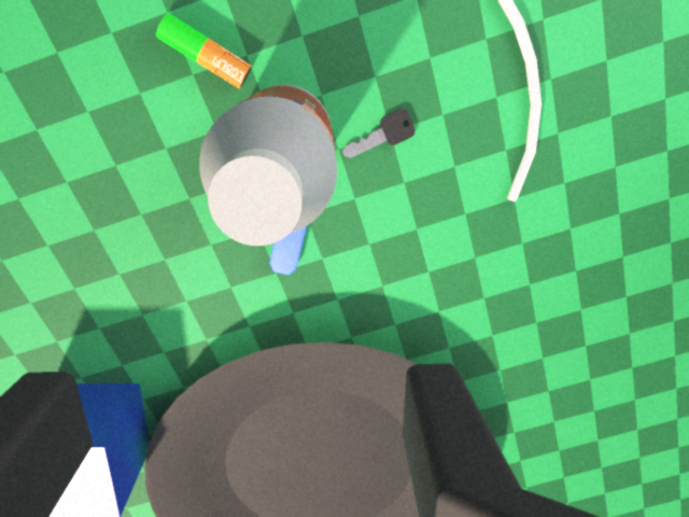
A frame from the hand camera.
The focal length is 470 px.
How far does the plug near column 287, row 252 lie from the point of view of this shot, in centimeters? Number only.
31.0
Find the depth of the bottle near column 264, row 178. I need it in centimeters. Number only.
15.0
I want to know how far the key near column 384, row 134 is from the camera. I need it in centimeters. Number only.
28.8
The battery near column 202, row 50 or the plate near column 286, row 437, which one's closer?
battery
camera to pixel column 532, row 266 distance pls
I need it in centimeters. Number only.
33.2
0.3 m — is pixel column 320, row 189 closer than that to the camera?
Yes
